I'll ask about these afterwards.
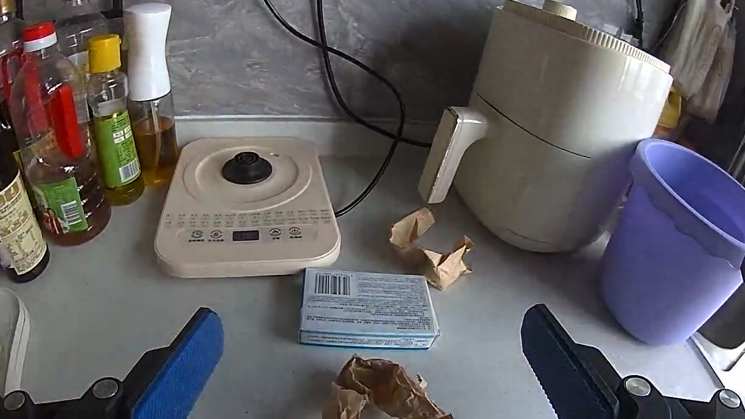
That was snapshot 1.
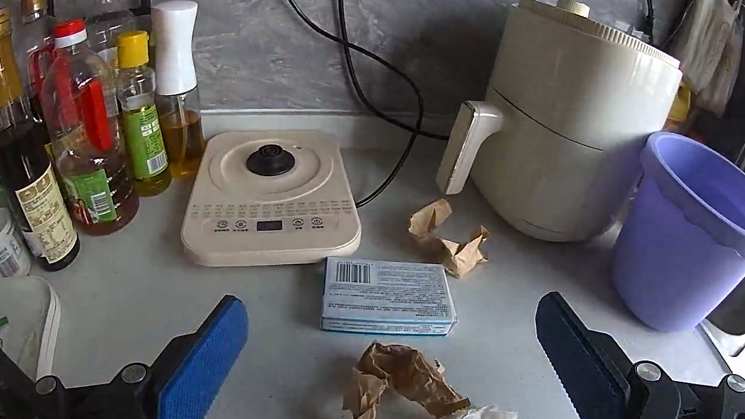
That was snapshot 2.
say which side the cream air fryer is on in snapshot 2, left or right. right
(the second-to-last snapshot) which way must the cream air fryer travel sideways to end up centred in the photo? left
